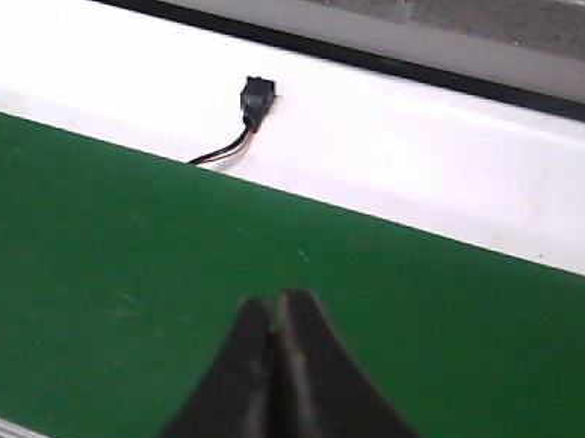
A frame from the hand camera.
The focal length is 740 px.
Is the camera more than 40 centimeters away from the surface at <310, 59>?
yep
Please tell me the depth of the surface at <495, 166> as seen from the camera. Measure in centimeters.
47.4 centimeters
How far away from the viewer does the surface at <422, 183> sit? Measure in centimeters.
46.4 centimeters
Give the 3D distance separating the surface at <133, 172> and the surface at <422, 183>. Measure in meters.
0.184 meters
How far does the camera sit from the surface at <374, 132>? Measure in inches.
19.3 inches
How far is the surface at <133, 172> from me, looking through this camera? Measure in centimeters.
37.7 centimeters
